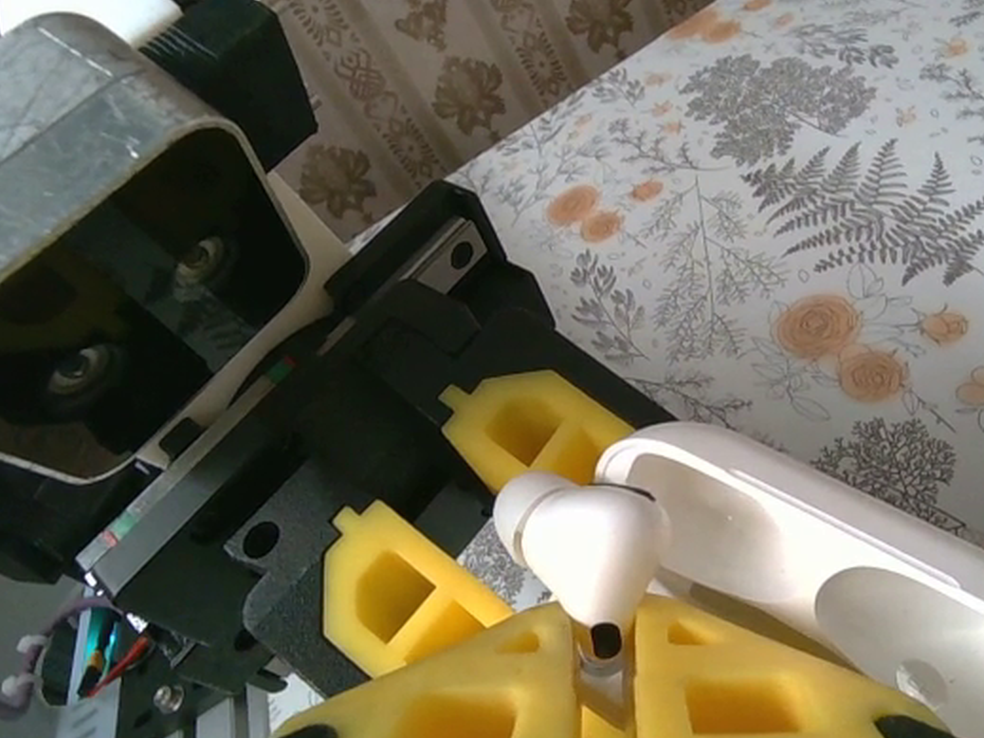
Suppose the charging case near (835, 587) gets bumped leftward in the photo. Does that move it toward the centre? yes
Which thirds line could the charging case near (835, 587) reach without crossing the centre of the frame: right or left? right
